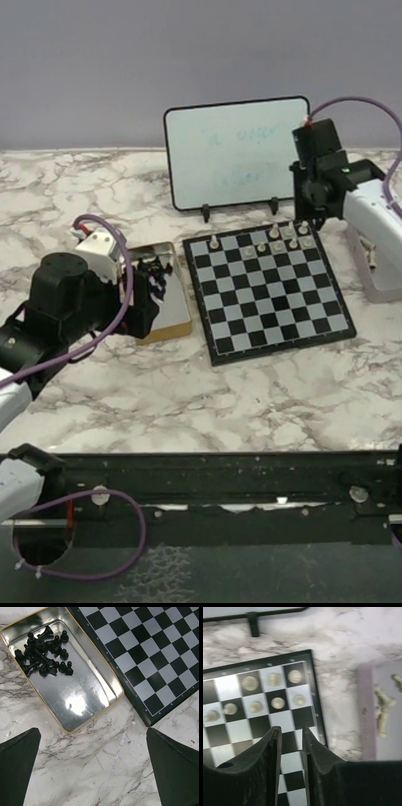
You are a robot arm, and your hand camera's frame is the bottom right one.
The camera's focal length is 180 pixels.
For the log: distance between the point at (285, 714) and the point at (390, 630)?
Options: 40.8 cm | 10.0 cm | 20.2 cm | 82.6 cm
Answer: 20.2 cm
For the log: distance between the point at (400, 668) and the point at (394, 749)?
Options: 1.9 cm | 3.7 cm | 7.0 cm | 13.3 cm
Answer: 13.3 cm
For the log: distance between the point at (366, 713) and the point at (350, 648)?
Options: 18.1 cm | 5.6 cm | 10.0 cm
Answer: 10.0 cm
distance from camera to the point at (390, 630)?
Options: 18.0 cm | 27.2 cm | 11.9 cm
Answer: 27.2 cm
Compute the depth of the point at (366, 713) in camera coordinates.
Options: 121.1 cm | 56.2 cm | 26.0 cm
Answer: 26.0 cm
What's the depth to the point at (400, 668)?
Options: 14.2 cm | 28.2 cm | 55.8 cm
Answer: 28.2 cm
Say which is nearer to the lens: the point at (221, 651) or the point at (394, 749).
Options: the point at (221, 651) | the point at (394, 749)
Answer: the point at (221, 651)
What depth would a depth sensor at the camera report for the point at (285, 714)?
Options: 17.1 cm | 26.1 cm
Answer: 26.1 cm
